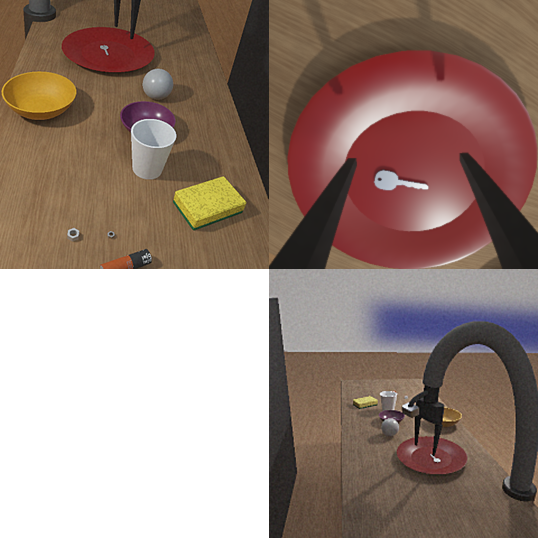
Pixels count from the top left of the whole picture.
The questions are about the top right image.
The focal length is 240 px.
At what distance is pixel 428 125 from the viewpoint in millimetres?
200

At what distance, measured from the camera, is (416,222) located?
0.779ft

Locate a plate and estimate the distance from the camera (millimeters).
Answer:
(417,143), 205 millimeters

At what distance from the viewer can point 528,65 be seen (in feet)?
0.615

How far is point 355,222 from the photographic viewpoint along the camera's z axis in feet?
0.759

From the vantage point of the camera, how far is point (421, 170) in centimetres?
21.5

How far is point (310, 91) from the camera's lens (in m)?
0.191

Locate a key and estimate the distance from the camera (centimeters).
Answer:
(393, 180), 21.5 centimeters

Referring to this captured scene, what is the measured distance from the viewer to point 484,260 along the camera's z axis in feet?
0.897
